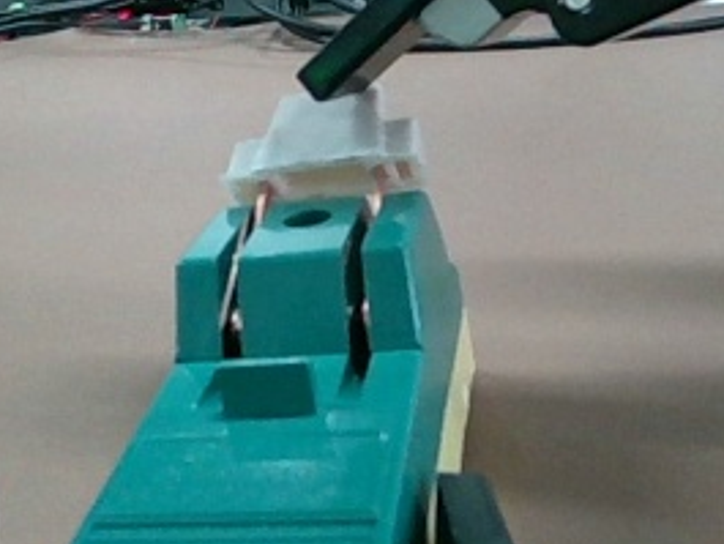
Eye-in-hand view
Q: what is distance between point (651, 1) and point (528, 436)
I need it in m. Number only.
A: 0.085
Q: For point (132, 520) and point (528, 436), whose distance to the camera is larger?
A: point (528, 436)
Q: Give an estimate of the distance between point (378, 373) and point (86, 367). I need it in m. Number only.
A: 0.109
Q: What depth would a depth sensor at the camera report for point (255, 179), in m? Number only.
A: 0.196
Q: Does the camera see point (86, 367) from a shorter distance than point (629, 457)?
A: No.
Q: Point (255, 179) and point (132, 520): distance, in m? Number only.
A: 0.075
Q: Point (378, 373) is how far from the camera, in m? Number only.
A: 0.167
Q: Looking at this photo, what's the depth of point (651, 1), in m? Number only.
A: 0.179
